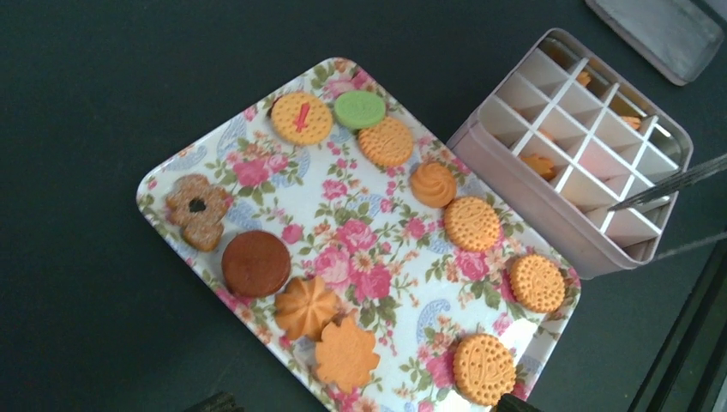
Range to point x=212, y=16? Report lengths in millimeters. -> 330 mm.
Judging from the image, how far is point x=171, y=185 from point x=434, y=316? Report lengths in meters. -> 0.212 m.
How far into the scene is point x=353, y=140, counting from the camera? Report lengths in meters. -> 0.317 m.
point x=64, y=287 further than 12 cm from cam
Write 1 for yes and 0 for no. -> 1
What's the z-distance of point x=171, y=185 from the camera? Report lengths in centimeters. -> 26.0 cm.
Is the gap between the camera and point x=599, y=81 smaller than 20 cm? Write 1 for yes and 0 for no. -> 0
